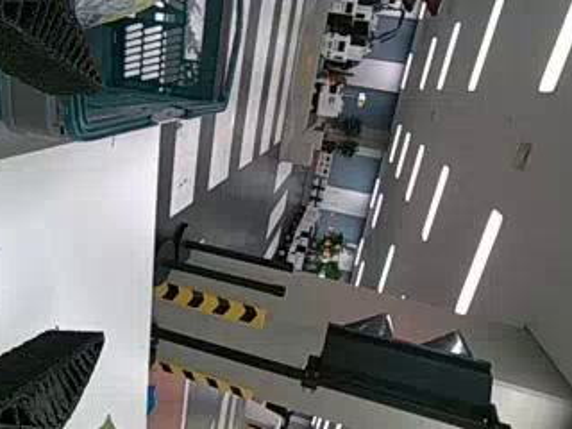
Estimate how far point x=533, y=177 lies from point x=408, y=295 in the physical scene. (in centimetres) Around 361.5 centimetres.
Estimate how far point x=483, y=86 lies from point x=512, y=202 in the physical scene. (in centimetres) Around 232.3 centimetres.
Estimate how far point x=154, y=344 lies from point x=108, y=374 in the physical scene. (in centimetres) Around 225.3 centimetres.
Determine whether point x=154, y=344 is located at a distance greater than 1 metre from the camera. Yep.
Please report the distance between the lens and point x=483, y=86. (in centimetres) Around 541.4 centimetres.
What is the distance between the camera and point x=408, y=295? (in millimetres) Around 6728 millimetres.
